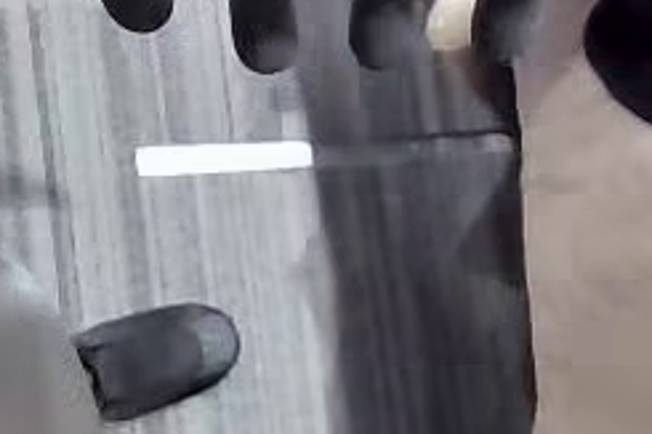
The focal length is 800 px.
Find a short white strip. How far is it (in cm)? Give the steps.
Location: (179, 158)
Opposite edges: (136, 162), (312, 156)
Apparent size = √((312 - 136)² + (162 - 156)²) = 176 px
True size ≈ 12.7 cm
Depth = focal length · true size / apparent size = 800 · 12.7 / 176 = 57.7 cm
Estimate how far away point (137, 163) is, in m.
0.581
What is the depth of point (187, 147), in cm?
59.3
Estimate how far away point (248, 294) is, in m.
0.587
